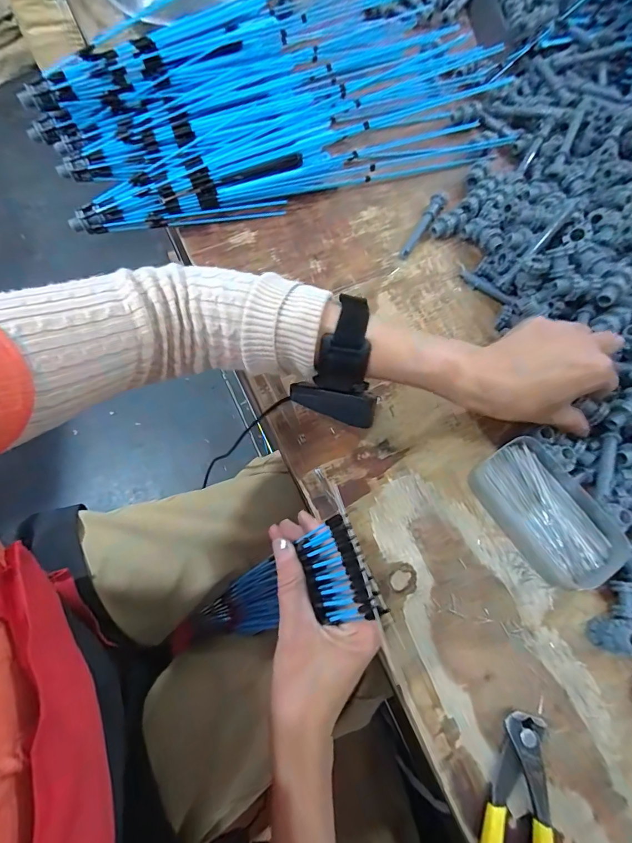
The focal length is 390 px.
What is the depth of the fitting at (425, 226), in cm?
44.1
